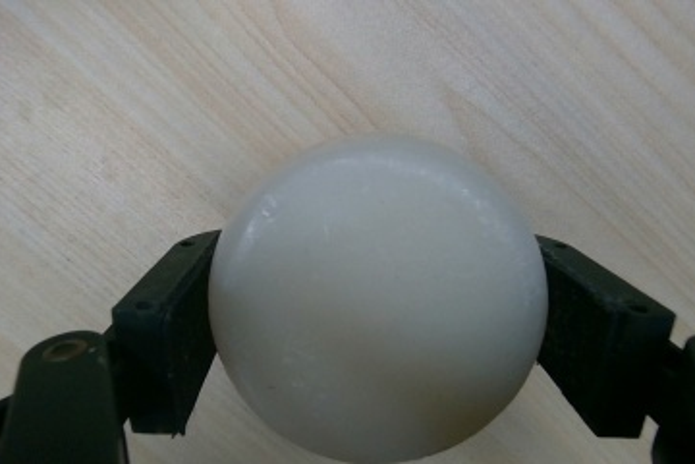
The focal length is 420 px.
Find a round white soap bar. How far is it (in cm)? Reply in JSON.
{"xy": [379, 277], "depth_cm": 7.3}
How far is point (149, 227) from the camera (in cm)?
13.0
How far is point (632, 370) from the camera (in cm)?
6.8
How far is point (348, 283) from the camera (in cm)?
7.3
